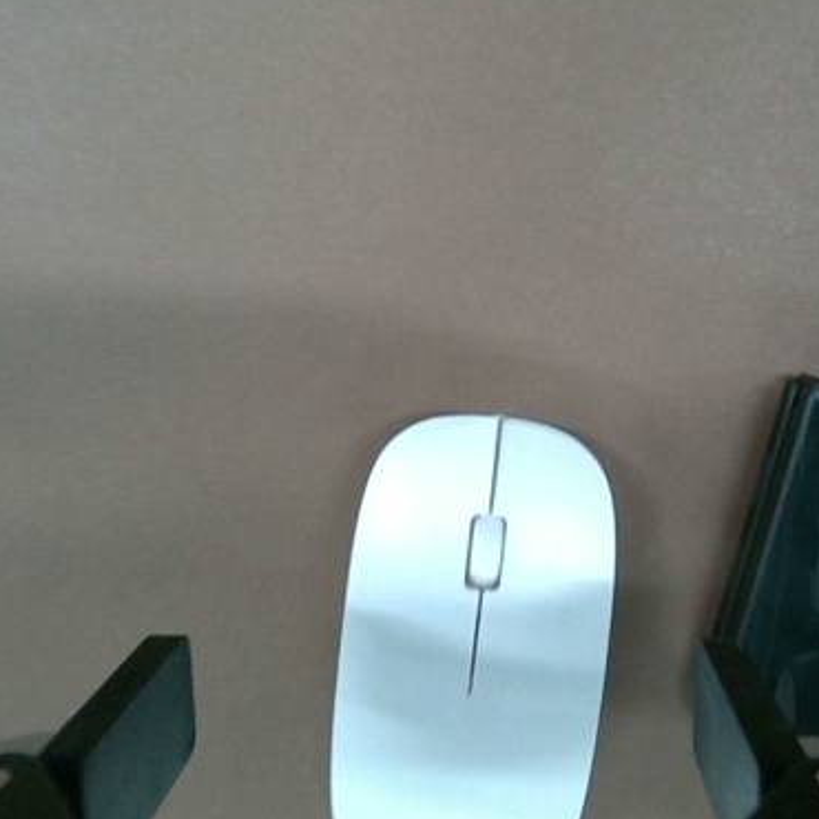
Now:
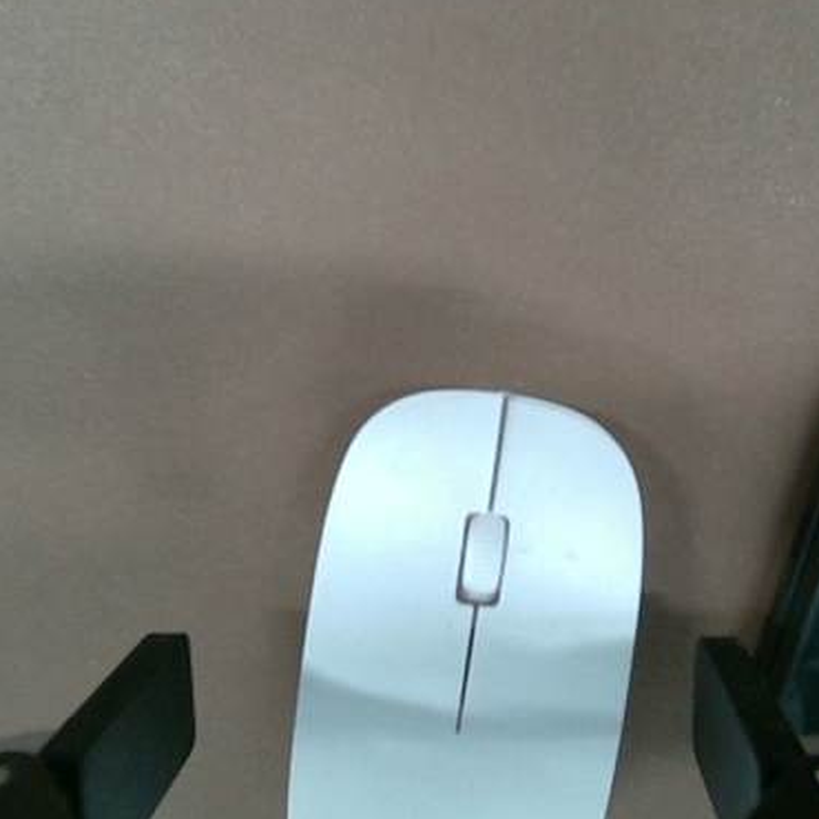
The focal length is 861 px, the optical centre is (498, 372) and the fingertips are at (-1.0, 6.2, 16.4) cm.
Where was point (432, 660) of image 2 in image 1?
[446, 635]
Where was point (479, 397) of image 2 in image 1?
[479, 420]
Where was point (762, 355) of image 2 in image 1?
[709, 378]
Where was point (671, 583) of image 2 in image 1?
[640, 567]
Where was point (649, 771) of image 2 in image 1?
[628, 730]
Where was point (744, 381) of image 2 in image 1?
[696, 400]
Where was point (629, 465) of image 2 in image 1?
[603, 473]
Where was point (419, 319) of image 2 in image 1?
[427, 357]
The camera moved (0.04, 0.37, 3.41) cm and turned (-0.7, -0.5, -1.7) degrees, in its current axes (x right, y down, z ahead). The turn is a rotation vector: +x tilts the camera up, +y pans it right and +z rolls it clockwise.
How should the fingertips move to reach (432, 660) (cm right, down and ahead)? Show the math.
In image 1: (446, 635)
Lens distortion: small
With the camera's turn undone = (446, 635) rotated by (0.7, 0.5, 1.7) degrees = (446, 622)
Parallax in y = 622 - 660 = -38 px
Pixels from centre = 622 - 372 = 250 px
Depth = (focal length * move down - pixels from centre * move ahead) / parallax = (861 * 0.37 - 250 * 3.41) / (-38) = (318.57 - 852.5) / (-38) = -533.93 / (-38) = 14.1 cm
Right of the camera = (x - centre x) * depth / focal length = (432 - 498) * 14.1 / 861 = -1.1 cm
Down from the camera = (y - centre y) * depth / focal length = (660 - 372) * 14.1 / 861 = 4.7 cm
From the fingertips = (right, down, depth) - fingertips = (-1.1, 4.7, 14.1) - (-1.0, 6.2, 16.4) = (-0.1, -1.5, -2.3) cm
Between the fingers? maybe
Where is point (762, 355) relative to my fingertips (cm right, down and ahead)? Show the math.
In image 1: (709, 378)
Lens distortion: small
With the camera's turn undone = (709, 378) rotated by (0.7, 0.5, 1.7) degrees = (717, 374)
Parallax in x = 717 - 762 = -45 px
Pixels from centre = 717 - 498 = 219 px
Depth = (focal length * move right - pixels from centre * move ahead) / parallax = (861 * 0.04 - 219 * 3.41) / (-45) = (34.44 - 746.79) / (-45) = -712.35 / (-45) = 15.8 cm
Right of the camera = (x - centre x) * depth / focal length = (762 - 498) * 15.8 / 861 = 4.8 cm
Down from the camera = (y - centre y) * depth / focal length = (355 - 372) * 15.8 / 861 = -0.3 cm
From the fingertips = (right, down, depth) - fingertips = (4.8, -0.3, 15.8) - (-1.0, 6.2, 16.4) = (5.8, -6.5, -0.6) cm
Between the fingers? no
